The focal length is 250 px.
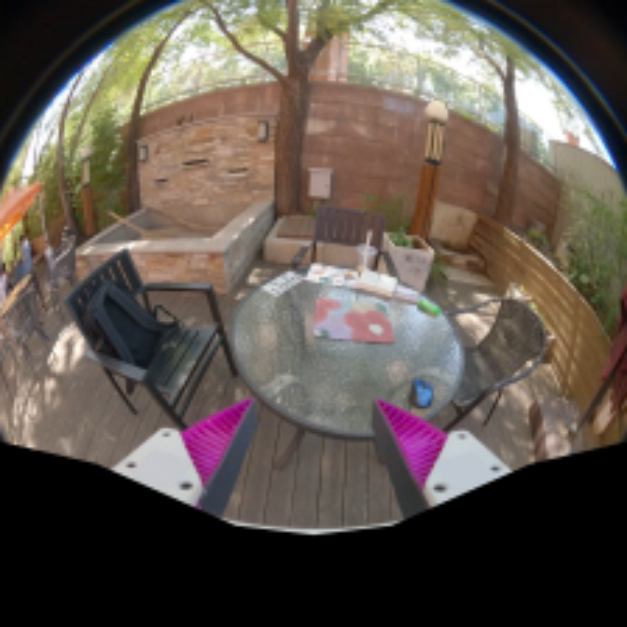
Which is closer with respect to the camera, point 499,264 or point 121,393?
point 121,393

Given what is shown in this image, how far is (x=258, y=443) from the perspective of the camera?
1.126 meters

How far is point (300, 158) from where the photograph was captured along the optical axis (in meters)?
3.105

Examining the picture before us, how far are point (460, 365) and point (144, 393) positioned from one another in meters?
1.724

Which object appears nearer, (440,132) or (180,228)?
(440,132)

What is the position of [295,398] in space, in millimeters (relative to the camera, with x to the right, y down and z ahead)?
(-45, 207, 565)

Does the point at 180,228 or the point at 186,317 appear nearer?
the point at 186,317

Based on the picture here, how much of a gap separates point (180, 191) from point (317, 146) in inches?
89.65

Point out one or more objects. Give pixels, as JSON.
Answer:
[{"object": "round glass table", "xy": [281, 365]}]

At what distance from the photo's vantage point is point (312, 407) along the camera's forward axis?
549 mm

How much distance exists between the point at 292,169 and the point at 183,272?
213.2 centimetres

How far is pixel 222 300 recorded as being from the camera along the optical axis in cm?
207.6

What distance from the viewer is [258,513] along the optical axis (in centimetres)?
82.2

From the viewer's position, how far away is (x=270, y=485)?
951 millimetres

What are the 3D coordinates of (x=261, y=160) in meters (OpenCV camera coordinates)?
(-0.742, -2.161, 2.949)

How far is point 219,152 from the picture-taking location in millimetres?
2831

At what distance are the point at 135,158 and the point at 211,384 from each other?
165.14 inches

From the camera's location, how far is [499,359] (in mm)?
1060
